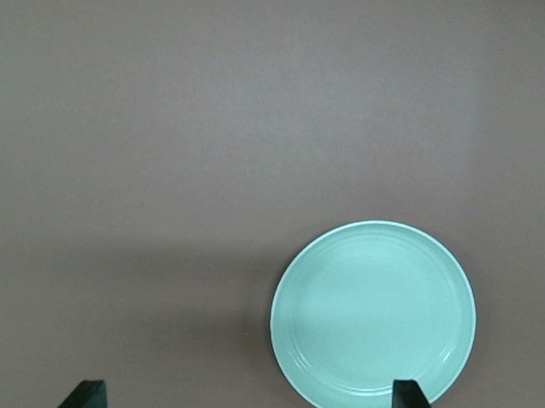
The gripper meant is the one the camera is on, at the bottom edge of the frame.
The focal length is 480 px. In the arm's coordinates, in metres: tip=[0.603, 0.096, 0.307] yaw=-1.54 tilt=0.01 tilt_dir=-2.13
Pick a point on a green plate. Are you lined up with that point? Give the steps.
Green plate: at (372, 305)
Where the gripper would land: (267, 240)
Offset right in the image: about 0.103 m
Offset up in the image: about -0.066 m
Image right, in the arm's axes = (cos(yaw), sin(yaw)) = (cos(-1.54), sin(-1.54)) = (0.031, -1.000)
Image up, in the arm's axes = (-sin(yaw), cos(yaw)) = (1.000, 0.031)
Move = offset right * image right + offset up * image up = 0.103 * (0.031, -1.000) + (-0.066) * (1.000, 0.031) = (-0.063, -0.105) m
Goal = tip + move = (0.603, 0.096) + (-0.063, -0.105) = (0.540, -0.009) m
Distance to move = sqrt((-0.063)^2 + (-0.105)^2) = 0.122 m
Lined up (within 0.02 m)? 0.122 >= 0.02, so no
